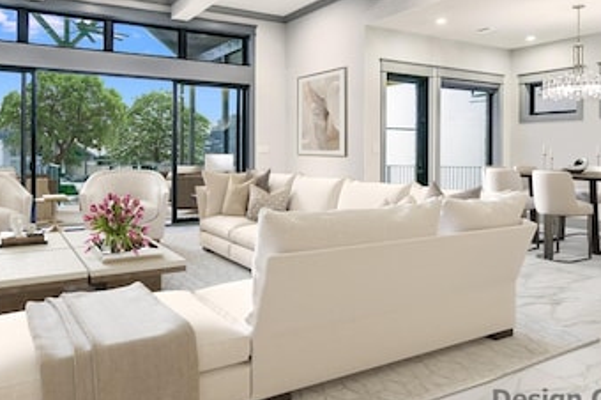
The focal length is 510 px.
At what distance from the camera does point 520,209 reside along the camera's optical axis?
300cm

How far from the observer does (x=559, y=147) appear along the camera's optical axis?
25.7 ft

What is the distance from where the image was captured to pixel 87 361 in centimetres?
179

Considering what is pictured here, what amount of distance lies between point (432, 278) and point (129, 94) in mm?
5583

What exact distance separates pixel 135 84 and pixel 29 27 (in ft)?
4.96

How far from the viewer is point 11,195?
5.13 m

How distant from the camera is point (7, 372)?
68.2 inches

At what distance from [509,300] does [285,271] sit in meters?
1.63

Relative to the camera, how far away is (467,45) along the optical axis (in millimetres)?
7615

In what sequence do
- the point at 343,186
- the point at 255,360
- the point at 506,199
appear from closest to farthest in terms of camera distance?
1. the point at 255,360
2. the point at 506,199
3. the point at 343,186

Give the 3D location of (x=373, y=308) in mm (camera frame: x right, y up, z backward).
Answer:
(334, -490, -2492)

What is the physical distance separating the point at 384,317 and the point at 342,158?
4.23m

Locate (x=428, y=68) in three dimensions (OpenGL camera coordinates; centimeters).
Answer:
(178, 187, -705)

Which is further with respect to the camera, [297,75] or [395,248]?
[297,75]

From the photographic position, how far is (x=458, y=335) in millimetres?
2916

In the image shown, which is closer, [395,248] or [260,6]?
[395,248]

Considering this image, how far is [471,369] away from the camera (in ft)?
9.02

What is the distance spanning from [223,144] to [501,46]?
4633mm

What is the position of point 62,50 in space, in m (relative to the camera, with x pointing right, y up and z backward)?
(-3.00, 1.89, -6.02)

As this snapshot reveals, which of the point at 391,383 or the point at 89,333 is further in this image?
the point at 391,383

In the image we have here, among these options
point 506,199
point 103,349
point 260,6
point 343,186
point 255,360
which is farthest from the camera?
point 260,6

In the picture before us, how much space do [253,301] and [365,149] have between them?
4.39 meters

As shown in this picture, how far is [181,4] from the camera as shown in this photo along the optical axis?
6.28 meters
